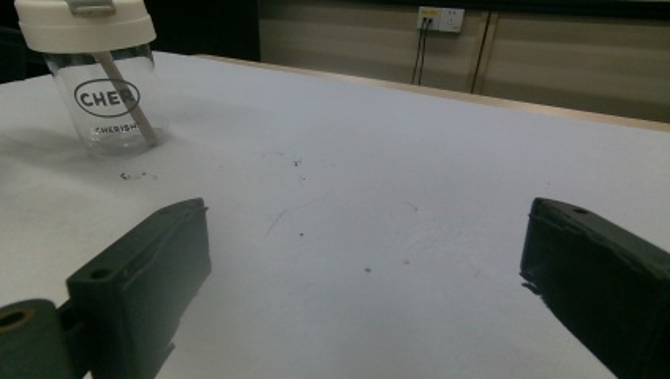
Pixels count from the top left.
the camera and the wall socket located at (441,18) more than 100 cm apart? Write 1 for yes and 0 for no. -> 1
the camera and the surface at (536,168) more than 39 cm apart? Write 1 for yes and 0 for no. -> 0
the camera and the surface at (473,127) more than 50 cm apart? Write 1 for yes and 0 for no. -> 0
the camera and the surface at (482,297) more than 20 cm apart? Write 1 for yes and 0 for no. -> 0
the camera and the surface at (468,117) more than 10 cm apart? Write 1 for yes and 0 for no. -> 1
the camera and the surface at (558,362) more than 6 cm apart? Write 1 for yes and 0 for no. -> 1
